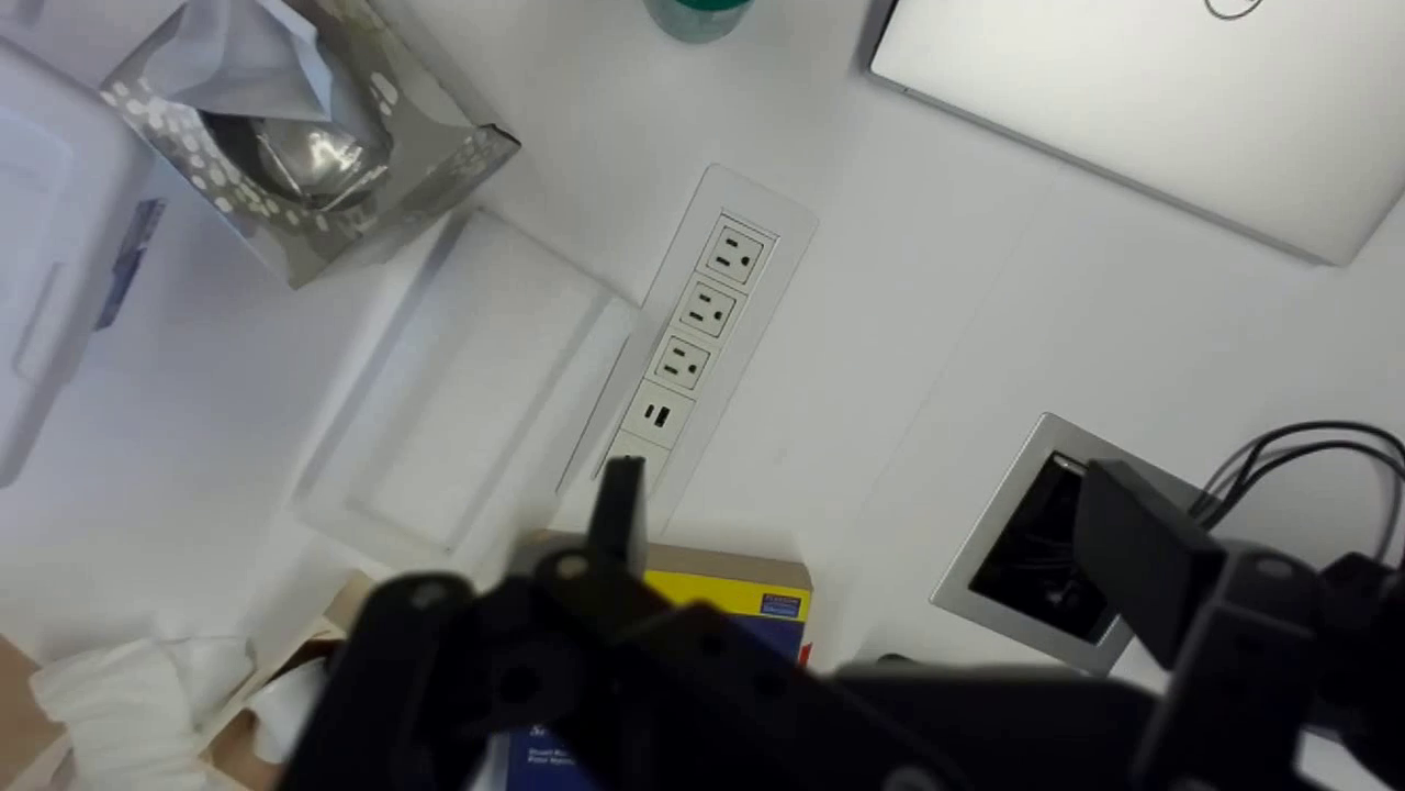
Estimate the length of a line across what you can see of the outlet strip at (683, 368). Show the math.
Actual size ~ 7.6 cm
Opposite edges: (628, 341), (732, 393)
Size in the image = sqrt((732 - 628)**2 + (393 - 341)**2) = 116 px
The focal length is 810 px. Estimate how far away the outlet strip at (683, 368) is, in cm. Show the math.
Depth = focal length * actual size / size in the image = 810 * 7.6 / 116 = 53.1 cm
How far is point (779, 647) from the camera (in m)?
0.530
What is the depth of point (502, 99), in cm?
46.7
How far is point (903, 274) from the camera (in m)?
0.514
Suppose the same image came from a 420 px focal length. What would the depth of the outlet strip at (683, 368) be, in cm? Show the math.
Depth = focal length * actual size / size in the image = 420 * 7.6 / 116 = 27.5 cm
